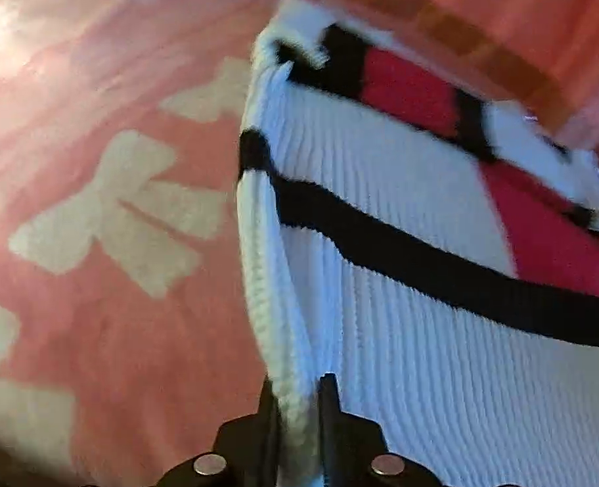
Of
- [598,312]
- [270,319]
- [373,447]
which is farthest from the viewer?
[598,312]

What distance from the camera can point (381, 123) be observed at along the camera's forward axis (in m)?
0.328

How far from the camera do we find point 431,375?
190 millimetres

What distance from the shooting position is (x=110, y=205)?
0.213m

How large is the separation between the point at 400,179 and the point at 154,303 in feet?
0.621

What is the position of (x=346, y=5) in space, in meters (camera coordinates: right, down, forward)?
(0.068, -0.353, 0.523)

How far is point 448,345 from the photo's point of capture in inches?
8.11

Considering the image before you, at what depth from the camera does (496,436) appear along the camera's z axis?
0.181 meters

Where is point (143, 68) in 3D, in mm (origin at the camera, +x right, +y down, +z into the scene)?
(-131, -152, 306)

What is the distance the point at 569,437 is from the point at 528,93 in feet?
1.825

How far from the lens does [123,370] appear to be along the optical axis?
157mm

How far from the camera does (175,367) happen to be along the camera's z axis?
0.545 feet

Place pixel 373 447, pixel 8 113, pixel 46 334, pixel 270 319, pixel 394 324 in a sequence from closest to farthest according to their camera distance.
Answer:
1. pixel 373 447
2. pixel 270 319
3. pixel 46 334
4. pixel 394 324
5. pixel 8 113

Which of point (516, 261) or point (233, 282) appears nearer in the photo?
point (233, 282)

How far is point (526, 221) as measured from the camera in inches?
12.71

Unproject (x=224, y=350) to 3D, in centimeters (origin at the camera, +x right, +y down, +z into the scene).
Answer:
(-3.4, 4.8, 17.9)

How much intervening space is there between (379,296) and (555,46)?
54.9cm

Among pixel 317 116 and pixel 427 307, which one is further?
pixel 317 116

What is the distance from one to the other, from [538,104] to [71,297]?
653mm

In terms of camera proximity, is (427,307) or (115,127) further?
(115,127)

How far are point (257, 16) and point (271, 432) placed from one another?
46.6 cm

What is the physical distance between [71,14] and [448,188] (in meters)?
0.412

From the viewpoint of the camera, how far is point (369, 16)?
52.6 centimetres
